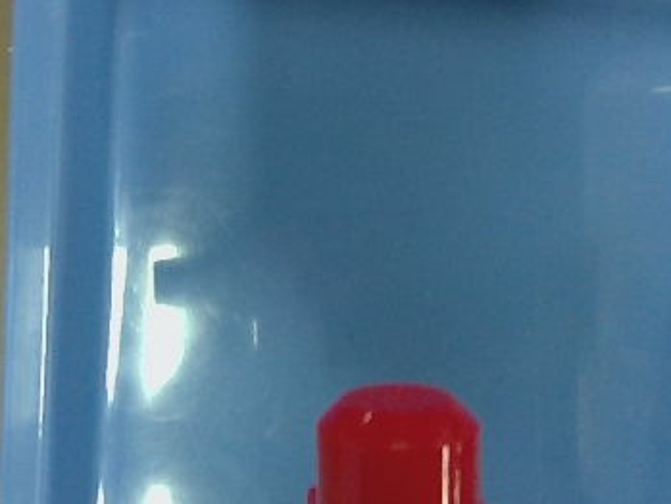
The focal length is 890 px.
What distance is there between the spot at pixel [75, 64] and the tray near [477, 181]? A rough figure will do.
They're about 138 millimeters apart.
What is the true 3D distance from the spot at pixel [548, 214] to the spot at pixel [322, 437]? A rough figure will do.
The distance is about 186 millimeters.
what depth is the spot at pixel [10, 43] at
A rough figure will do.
284 millimeters.
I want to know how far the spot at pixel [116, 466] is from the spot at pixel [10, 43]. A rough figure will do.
Close to 144 millimeters.
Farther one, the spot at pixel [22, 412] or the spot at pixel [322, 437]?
That's the spot at pixel [22, 412].
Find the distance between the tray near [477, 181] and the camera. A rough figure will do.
Its depth is about 310 millimeters.
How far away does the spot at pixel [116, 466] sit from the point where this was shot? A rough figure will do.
Maybe 304 millimeters.
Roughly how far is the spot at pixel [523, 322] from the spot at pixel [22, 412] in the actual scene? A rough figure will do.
Around 172 millimeters, point to point.
